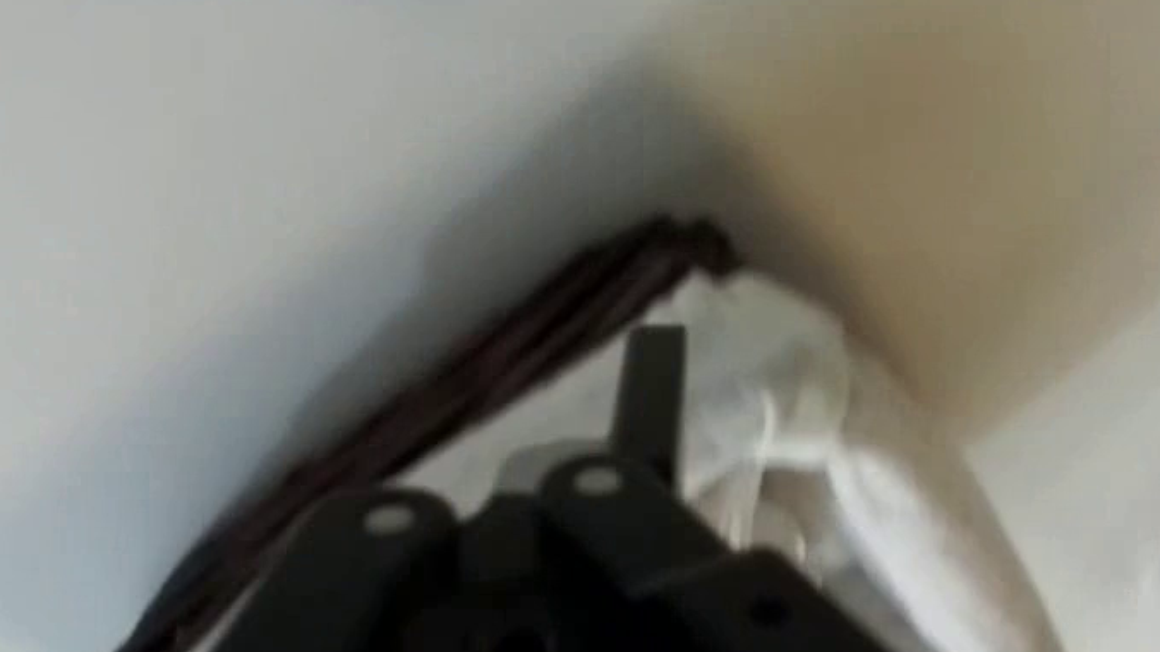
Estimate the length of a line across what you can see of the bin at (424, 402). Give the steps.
Actual size ≈ 15.2 cm
Opposite edges: (134, 628), (709, 223)
Apparent size = sqrt((709 - 134)^2 + (628 - 223)^2) = 703 px
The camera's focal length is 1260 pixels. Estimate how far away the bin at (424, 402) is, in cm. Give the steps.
Depth = focal length * actual size / apparent size = 1260 * 15.2 / 703 = 27.2 cm
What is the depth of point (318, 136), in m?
0.247
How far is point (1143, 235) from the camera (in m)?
0.327
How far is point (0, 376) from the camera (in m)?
0.252
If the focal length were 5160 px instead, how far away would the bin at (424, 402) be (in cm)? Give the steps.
Depth = focal length * actual size / apparent size = 5160 * 15.2 / 703 = 111.6 cm
